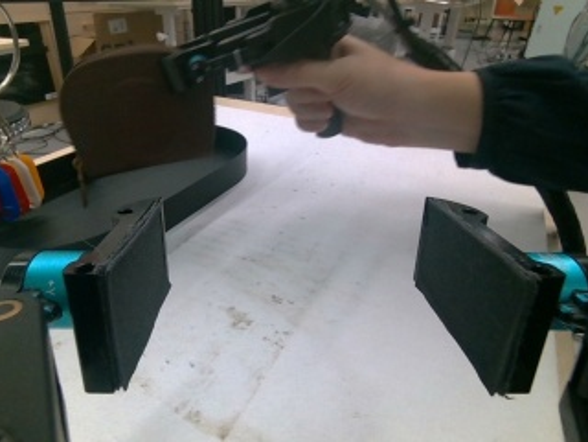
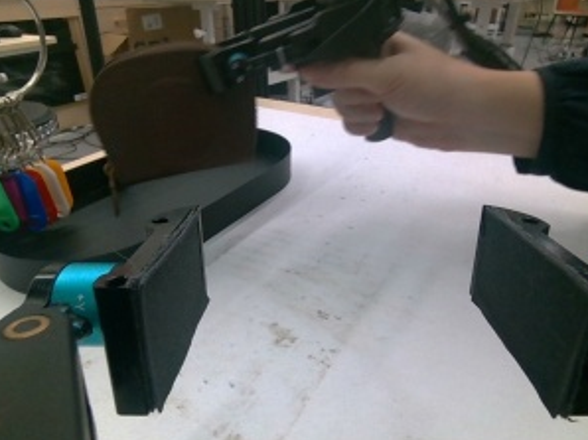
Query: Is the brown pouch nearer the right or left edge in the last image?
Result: left
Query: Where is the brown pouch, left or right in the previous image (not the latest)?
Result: left
